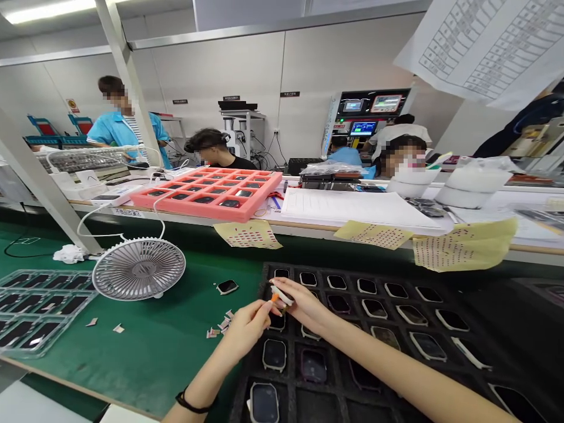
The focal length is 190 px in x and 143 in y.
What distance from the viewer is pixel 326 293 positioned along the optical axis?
0.462m

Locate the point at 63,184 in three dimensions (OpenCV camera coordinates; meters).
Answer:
(-0.593, -0.098, 0.411)

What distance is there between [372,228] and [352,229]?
1.29 inches

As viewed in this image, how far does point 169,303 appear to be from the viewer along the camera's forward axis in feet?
1.329

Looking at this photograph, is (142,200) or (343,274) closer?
(142,200)

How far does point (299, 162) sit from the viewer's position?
254.9 cm

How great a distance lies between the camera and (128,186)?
0.485 meters

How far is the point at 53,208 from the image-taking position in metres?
0.401

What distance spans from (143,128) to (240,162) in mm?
660

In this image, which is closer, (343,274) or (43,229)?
(343,274)

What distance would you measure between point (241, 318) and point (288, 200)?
0.347 metres

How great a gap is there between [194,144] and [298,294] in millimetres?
1140

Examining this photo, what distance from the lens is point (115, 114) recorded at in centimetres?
116.7

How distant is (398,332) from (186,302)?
444mm

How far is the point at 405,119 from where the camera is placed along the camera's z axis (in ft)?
8.212

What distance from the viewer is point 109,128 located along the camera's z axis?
1176 millimetres

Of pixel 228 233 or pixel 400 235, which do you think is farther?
pixel 228 233

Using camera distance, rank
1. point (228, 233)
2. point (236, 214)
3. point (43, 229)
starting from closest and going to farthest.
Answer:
point (236, 214) → point (228, 233) → point (43, 229)

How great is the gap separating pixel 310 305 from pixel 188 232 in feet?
2.844

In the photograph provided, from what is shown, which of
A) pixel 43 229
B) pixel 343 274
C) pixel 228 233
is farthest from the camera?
pixel 43 229

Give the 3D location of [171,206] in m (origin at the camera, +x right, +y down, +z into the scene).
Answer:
(-0.250, -0.015, 0.385)

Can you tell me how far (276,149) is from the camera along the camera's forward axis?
335.9 cm

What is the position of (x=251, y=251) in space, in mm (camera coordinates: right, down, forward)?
(-142, 242, 834)
